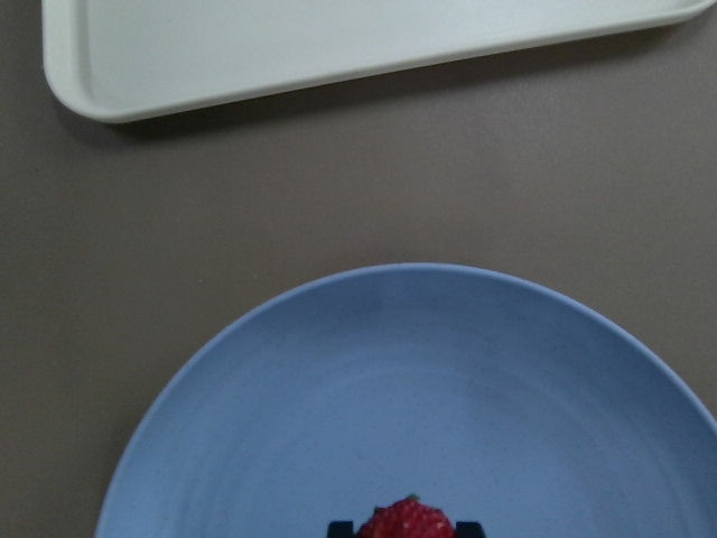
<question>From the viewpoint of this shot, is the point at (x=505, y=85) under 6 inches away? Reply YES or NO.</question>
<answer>NO</answer>
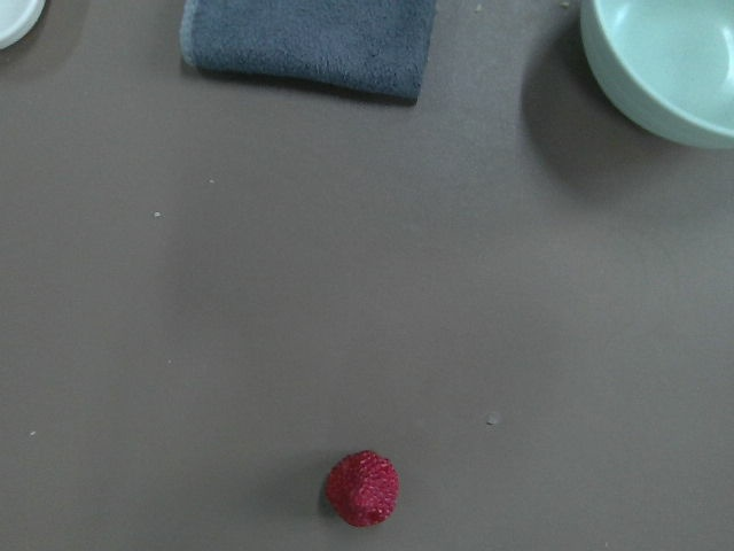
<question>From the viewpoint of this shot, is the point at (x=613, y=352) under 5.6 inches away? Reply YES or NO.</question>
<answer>NO</answer>
